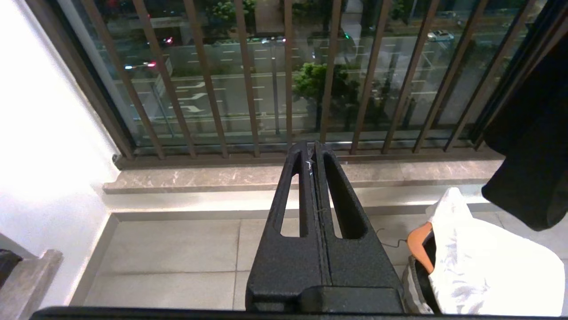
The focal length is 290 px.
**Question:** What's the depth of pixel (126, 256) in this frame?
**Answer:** I'd say 46.8 in.

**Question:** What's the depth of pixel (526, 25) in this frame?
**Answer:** I'd say 32.5 in.

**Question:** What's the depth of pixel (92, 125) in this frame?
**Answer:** I'd say 38.7 in.

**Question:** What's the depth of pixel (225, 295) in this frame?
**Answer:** I'd say 42.8 in.

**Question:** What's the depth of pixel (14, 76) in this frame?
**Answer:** I'd say 30.4 in.

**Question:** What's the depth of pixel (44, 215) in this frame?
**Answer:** I'd say 36.5 in.

